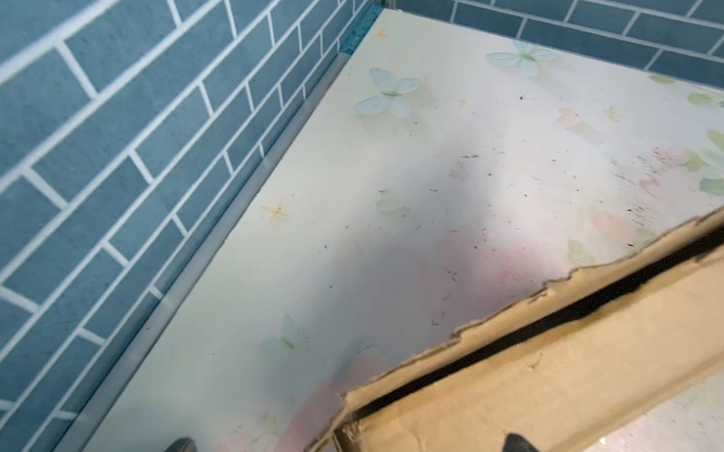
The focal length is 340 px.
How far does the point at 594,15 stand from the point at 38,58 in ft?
2.444

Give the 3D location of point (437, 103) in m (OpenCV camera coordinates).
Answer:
(0.109, -0.166, 0.523)

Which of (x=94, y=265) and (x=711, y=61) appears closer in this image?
(x=94, y=265)

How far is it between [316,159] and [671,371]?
1.264 feet

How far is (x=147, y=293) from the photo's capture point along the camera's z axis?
342mm

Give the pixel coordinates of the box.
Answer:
[555, 369]

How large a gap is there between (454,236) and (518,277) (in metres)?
0.079

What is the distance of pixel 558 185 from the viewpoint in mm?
445

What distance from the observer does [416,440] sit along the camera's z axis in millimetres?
140

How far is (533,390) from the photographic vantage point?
153 millimetres

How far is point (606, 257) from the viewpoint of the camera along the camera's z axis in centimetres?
39.1

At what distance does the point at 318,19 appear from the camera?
1.674 feet

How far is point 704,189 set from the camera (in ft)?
1.478

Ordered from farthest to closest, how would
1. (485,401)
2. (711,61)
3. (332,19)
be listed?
(711,61)
(332,19)
(485,401)

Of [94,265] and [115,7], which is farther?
[94,265]

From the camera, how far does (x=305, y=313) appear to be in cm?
33.9

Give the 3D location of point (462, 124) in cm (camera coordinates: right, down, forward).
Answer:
(13.9, -13.1, 50.0)

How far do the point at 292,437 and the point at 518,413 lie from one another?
0.207 m
